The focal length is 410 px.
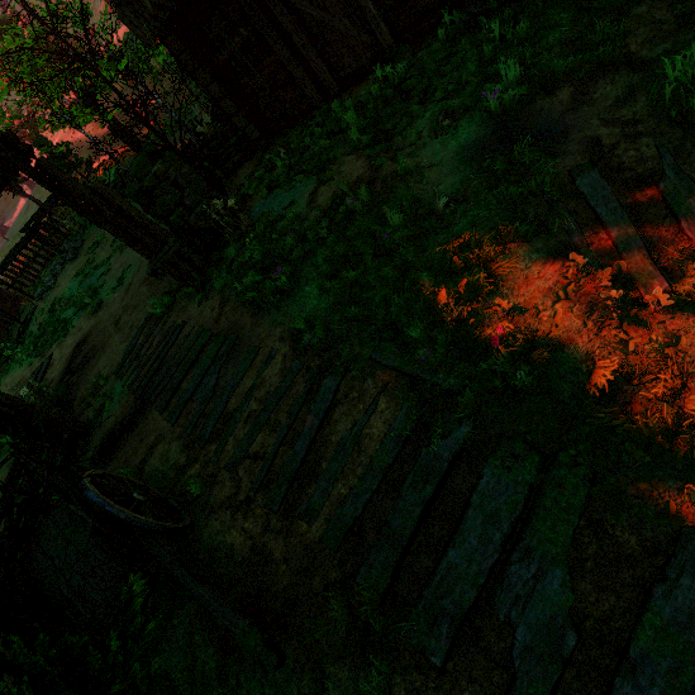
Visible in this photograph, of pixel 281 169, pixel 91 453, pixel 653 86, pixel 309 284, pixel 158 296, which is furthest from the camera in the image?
pixel 158 296

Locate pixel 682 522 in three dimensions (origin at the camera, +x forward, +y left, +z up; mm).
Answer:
(2229, -1716, -890)

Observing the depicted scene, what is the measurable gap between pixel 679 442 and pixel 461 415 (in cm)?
124

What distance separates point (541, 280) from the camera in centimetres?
331

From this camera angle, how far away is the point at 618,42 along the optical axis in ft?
13.4

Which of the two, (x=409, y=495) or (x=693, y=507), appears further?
(x=409, y=495)

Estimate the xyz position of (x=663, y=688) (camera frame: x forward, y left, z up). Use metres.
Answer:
(2.01, -1.43, -1.54)

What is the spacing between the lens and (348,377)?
4132mm

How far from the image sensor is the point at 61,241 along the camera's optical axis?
21036 millimetres

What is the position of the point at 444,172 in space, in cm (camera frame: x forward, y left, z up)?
(473, -113, 206)

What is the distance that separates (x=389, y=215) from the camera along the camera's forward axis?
4.36 m

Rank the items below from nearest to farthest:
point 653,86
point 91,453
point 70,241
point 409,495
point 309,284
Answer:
point 409,495 < point 653,86 < point 309,284 < point 91,453 < point 70,241

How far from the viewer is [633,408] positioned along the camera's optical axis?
2588 mm

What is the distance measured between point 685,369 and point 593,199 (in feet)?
5.18

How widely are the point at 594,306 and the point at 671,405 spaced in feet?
2.63

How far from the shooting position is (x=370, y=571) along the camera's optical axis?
3016 mm

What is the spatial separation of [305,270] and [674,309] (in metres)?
3.91

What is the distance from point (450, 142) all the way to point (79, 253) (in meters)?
16.7

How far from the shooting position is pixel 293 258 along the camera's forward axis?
5.54 metres

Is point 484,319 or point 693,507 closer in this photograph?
point 693,507

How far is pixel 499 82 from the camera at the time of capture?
15.8 feet

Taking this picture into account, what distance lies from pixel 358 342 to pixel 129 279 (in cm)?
910

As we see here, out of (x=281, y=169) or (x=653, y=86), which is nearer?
(x=653, y=86)
